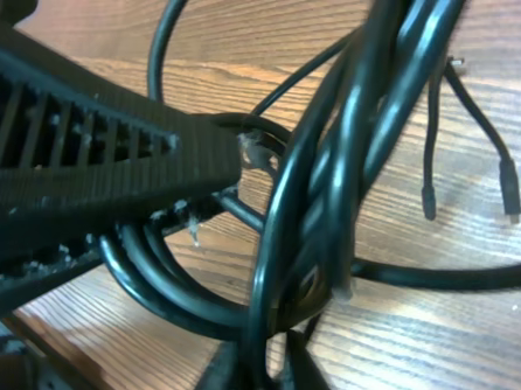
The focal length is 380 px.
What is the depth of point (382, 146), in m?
0.067
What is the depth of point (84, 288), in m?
0.444
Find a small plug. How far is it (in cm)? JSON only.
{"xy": [507, 171], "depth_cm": 24.1}
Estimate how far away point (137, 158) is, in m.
0.082
